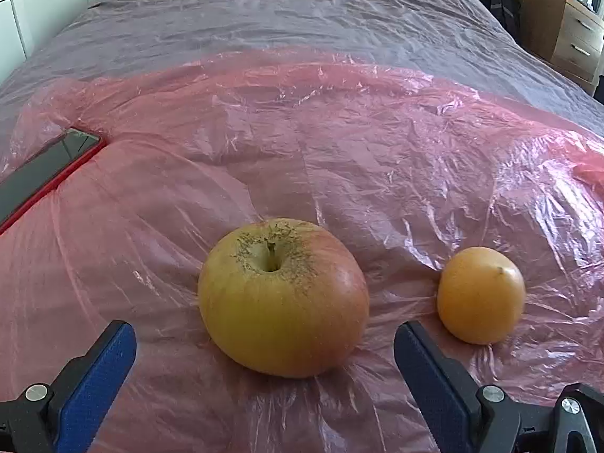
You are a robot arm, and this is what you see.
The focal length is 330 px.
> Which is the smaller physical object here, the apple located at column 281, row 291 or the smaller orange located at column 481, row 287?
The smaller orange.
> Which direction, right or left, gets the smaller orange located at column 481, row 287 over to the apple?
Left.
